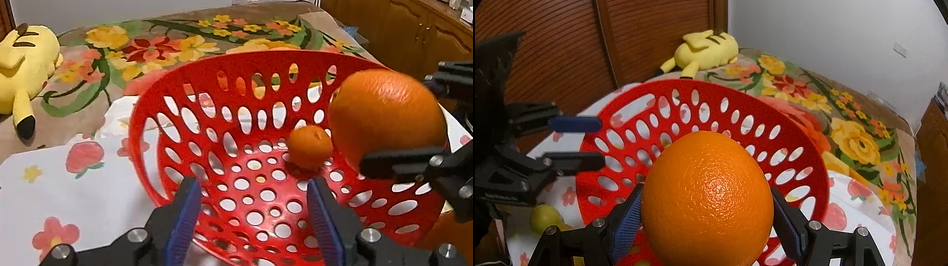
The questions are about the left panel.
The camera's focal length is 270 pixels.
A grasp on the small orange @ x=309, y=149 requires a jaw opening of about four centimetres.
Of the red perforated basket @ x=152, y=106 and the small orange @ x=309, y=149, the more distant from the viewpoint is the small orange.
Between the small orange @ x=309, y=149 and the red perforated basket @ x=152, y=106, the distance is fourteen centimetres.
